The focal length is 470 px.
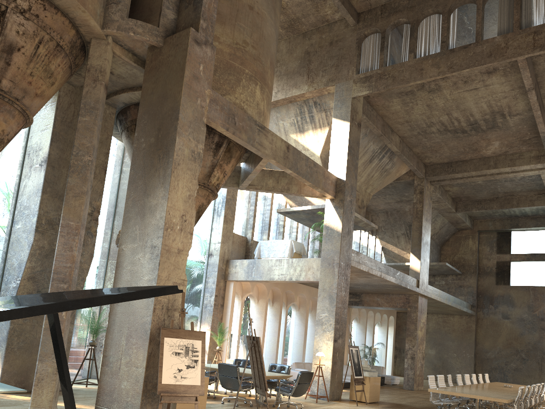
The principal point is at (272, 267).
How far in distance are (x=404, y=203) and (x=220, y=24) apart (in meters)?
15.7

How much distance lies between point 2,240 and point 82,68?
38195 millimetres

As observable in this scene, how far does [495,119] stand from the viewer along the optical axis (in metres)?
15.5

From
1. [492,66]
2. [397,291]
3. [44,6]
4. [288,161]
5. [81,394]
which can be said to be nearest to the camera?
[44,6]

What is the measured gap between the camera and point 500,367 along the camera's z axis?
25.4 m

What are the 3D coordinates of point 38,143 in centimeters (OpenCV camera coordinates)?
(-487, -258, 972)

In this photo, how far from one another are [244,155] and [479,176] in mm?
11291

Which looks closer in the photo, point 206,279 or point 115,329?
point 115,329

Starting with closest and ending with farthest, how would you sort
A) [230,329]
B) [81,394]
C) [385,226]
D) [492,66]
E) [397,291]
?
[81,394]
[492,66]
[230,329]
[397,291]
[385,226]

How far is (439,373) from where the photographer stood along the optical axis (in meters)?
26.9

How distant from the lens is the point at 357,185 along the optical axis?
60.4ft

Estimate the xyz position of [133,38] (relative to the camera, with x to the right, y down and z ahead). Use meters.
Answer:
(-2.43, -3.99, 8.15)

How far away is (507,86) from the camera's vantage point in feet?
44.5

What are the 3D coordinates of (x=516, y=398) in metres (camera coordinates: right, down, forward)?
(5.14, 2.75, 9.85)

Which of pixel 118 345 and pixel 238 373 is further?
pixel 238 373

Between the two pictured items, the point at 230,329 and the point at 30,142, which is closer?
the point at 30,142

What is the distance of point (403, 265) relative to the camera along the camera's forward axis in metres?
25.9

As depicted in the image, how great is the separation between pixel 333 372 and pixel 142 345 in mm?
7049

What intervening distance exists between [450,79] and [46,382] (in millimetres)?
12869

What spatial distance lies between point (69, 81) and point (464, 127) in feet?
41.6

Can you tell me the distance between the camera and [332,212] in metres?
13.6

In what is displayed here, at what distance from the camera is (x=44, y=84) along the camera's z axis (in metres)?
7.91

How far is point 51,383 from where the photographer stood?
23.8 feet
